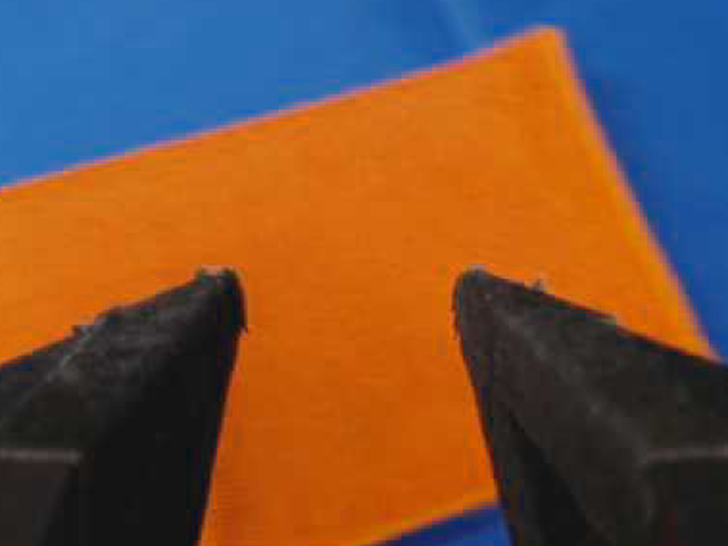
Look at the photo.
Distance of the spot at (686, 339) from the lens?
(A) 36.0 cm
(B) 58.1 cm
A
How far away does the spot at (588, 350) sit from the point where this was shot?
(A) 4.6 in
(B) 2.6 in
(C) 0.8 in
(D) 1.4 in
A
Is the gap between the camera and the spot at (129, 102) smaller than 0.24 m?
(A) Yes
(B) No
B
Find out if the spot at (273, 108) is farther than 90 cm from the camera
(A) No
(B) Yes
A
